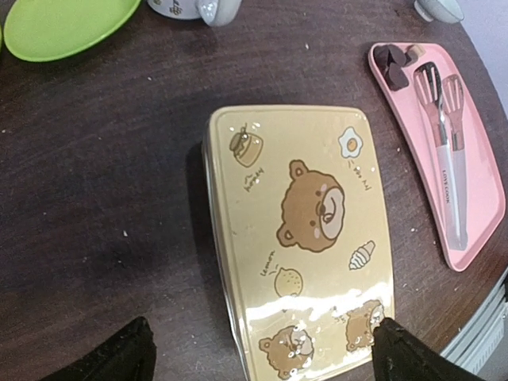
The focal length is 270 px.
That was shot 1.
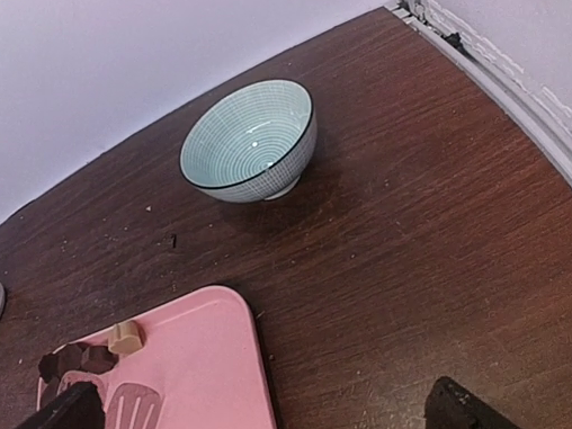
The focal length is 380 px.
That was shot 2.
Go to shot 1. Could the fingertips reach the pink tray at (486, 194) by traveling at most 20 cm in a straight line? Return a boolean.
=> false
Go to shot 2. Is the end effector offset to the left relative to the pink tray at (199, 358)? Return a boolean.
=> false
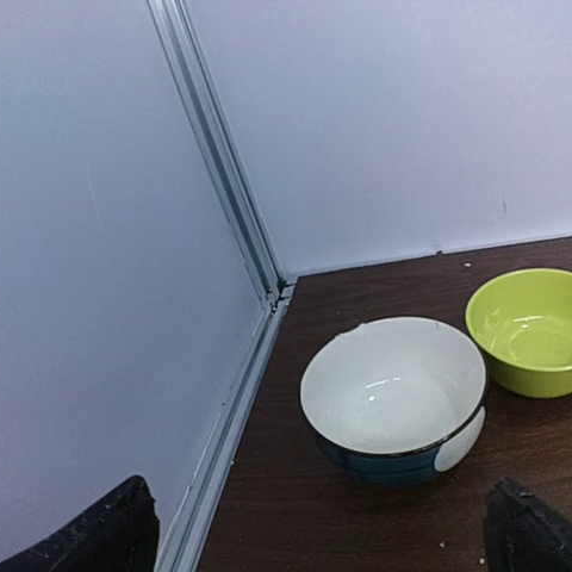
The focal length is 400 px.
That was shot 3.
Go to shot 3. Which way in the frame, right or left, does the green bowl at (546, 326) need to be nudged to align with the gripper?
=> left
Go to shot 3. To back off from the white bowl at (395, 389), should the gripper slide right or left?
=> left
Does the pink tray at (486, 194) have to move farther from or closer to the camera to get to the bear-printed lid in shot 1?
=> closer
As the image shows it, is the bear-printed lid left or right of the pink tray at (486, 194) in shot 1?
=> left
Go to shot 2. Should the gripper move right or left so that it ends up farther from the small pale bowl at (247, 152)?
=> right
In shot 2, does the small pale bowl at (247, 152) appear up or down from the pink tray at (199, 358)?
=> up
